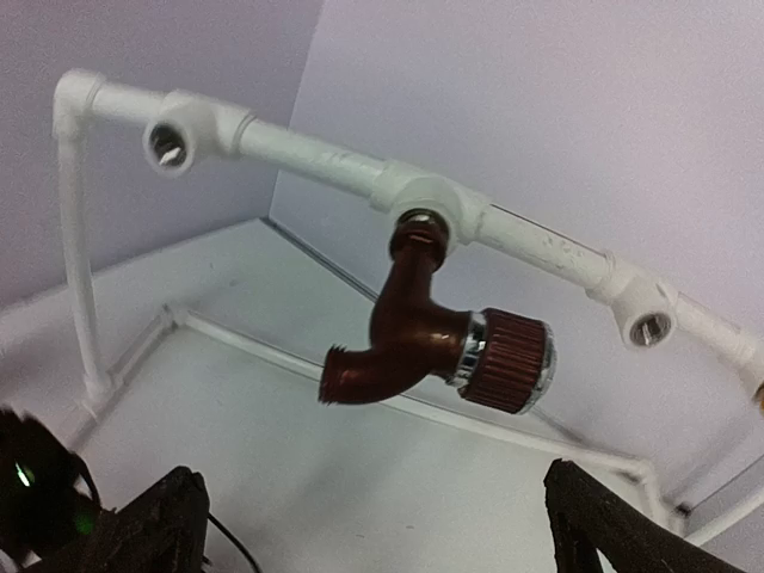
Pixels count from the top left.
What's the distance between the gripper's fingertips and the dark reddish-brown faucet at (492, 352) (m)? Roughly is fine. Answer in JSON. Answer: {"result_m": 0.06}
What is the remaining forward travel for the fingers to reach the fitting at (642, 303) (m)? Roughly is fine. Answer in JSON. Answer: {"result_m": 0.11}
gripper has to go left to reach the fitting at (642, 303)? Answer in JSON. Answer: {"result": false}
